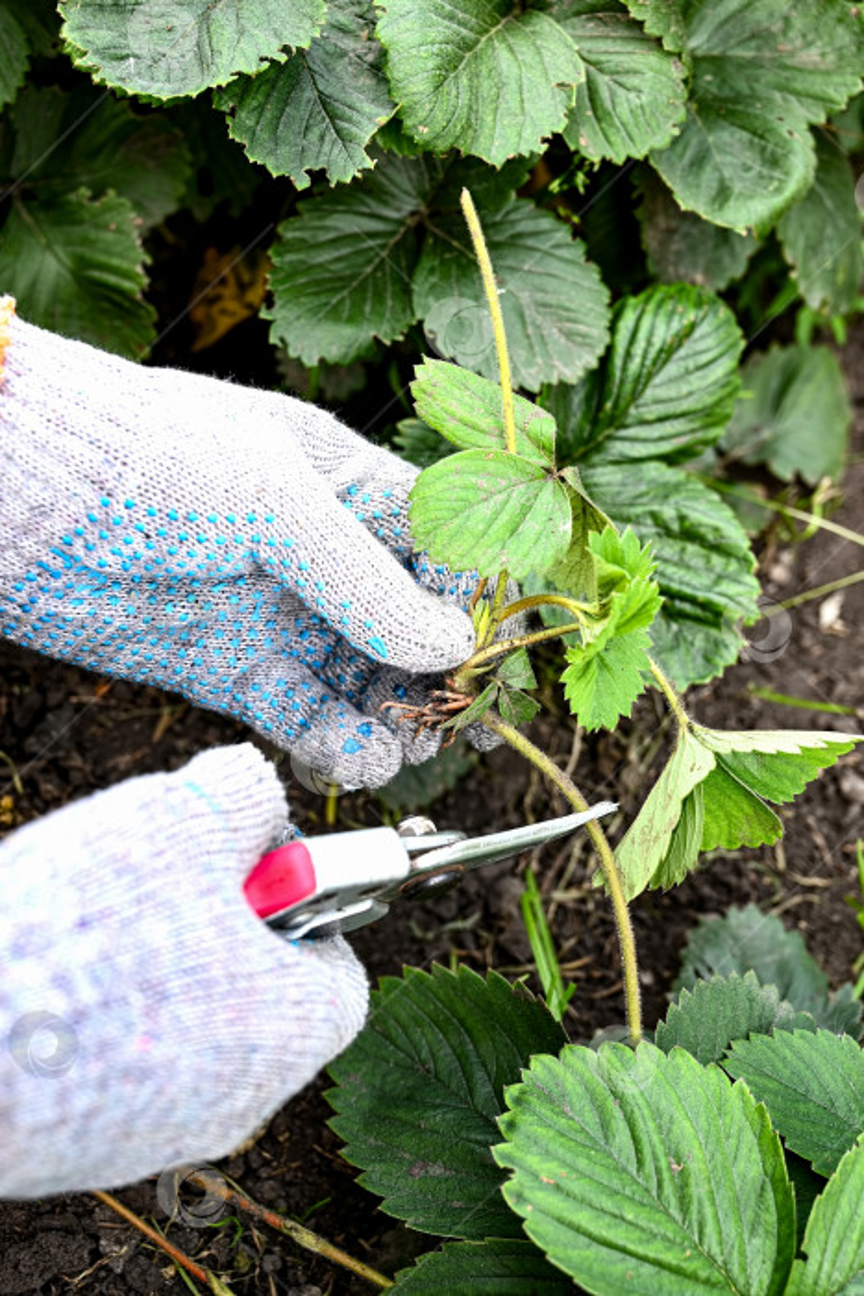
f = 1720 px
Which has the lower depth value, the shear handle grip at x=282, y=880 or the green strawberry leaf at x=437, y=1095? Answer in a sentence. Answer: Depth-wise, of the shear handle grip at x=282, y=880 and the green strawberry leaf at x=437, y=1095, the nearer is the shear handle grip.
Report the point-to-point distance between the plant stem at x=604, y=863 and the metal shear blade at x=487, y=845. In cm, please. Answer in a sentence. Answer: The plant stem at x=604, y=863 and the metal shear blade at x=487, y=845 sit about 5.7 centimeters from each other.
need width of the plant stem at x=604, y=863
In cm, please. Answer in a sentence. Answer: A grasp on the plant stem at x=604, y=863 requires a jaw opening of about 0.4 centimeters.
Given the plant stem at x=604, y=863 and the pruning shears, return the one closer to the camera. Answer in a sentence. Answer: In the depth comparison of the plant stem at x=604, y=863 and the pruning shears, the closer one is the pruning shears.
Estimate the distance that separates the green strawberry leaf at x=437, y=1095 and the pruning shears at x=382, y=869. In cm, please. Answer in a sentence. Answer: distance from the green strawberry leaf at x=437, y=1095 to the pruning shears at x=382, y=869 is roughly 13.4 centimeters
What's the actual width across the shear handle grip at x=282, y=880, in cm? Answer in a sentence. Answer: Width-wise, the shear handle grip at x=282, y=880 comes in at 2.1 centimeters.
